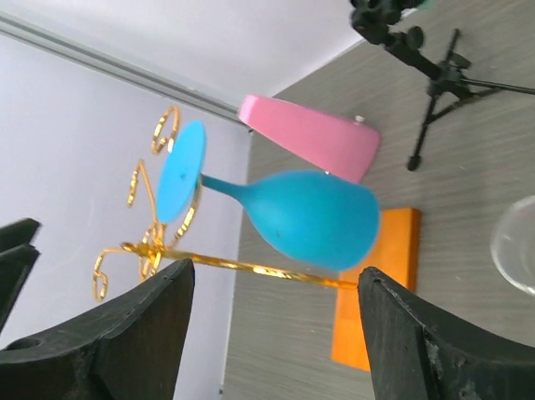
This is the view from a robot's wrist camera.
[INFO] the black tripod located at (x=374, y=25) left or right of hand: right
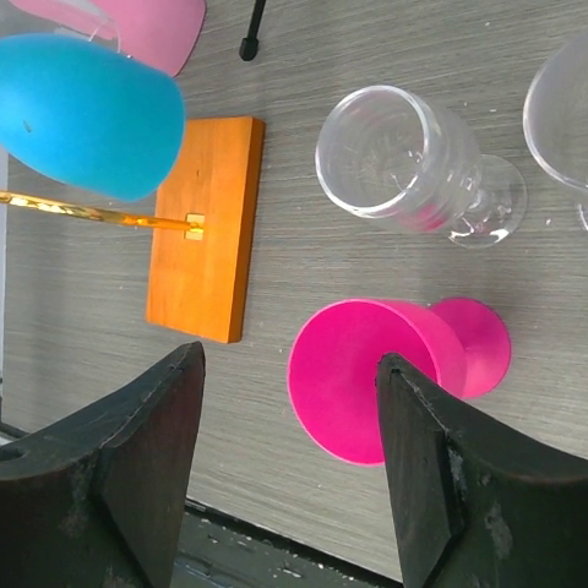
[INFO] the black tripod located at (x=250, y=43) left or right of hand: left
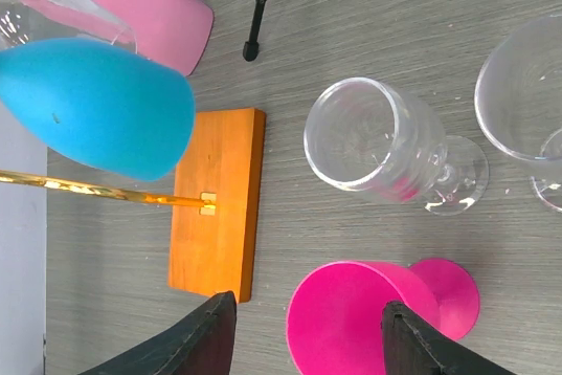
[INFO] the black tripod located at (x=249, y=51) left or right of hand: left
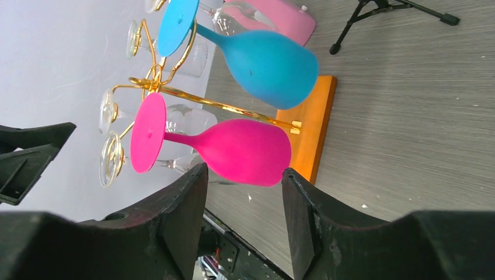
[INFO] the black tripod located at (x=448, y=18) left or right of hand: right
